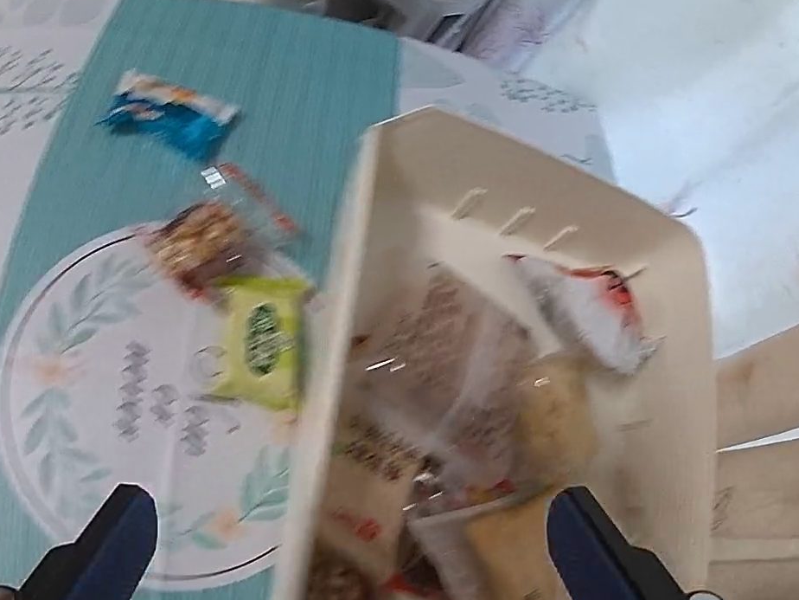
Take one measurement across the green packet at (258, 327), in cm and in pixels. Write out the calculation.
Actual size ≈ 6.8 cm
Edge pixels: (254, 403), (262, 277)
Size in pixels = sqrt((262 - 254)^2 + (403 - 277)^2) = 126 px
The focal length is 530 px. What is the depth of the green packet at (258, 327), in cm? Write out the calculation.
Depth = focal length * actual size / size in pixels = 530 * 6.8 / 126 = 28.6 cm
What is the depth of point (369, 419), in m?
0.274
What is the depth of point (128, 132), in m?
0.301
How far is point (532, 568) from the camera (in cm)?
23.3
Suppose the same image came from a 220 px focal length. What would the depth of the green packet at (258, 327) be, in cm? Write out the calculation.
Depth = focal length * actual size / size in pixels = 220 * 6.8 / 126 = 11.9 cm
